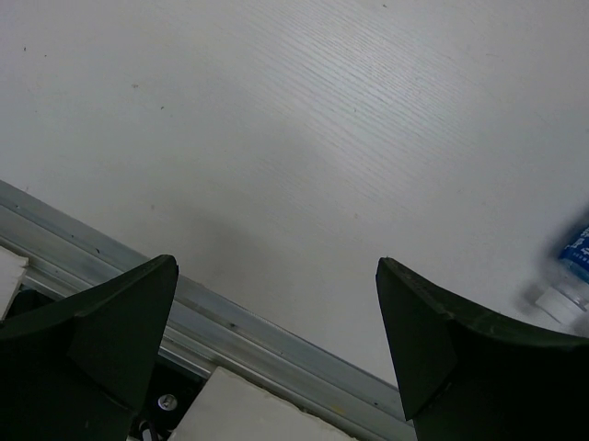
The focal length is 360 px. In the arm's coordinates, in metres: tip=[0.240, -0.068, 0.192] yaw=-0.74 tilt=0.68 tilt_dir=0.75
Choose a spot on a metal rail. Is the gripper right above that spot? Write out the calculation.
Metal rail: pixel (212, 333)
Spot straight below the gripper: (270, 200)
Offset right in the image ~ -0.058 m
Offset up in the image ~ -0.135 m
Image right, in the arm's axes = (cos(yaw), sin(yaw)) = (cos(-0.74), sin(-0.74)) = (0.738, -0.674)
Image up, in the arm's axes = (-sin(yaw), cos(yaw)) = (0.674, 0.738)
Move = offset right * image right + offset up * image up = -0.058 * (0.738, -0.674) + (-0.135) * (0.674, 0.738) = (-0.134, -0.061) m
Goal = tip + move = (0.240, -0.068) + (-0.134, -0.061) = (0.106, -0.129) m
Distance to move = sqrt((-0.134)**2 + (-0.061)**2) = 0.147 m
Lined up (within 0.02 m)? 0.147 >= 0.02, so no
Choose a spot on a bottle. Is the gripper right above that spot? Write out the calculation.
Bottle: pixel (565, 299)
Spot straight below the gripper: (270, 200)
Offset right in the image ~ 0.291 m
Offset up in the image ~ -0.098 m
Image right, in the arm's axes = (cos(yaw), sin(yaw)) = (cos(-0.74), sin(-0.74)) = (0.738, -0.674)
Image up, in the arm's axes = (-sin(yaw), cos(yaw)) = (0.674, 0.738)
Move = offset right * image right + offset up * image up = 0.291 * (0.738, -0.674) + (-0.098) * (0.674, 0.738) = (0.149, -0.268) m
Goal = tip + move = (0.240, -0.068) + (0.149, -0.268) = (0.389, -0.336) m
Distance to move = sqrt(0.149**2 + (-0.268)**2) = 0.307 m
Lined up (within 0.02 m)? 0.307 >= 0.02, so no
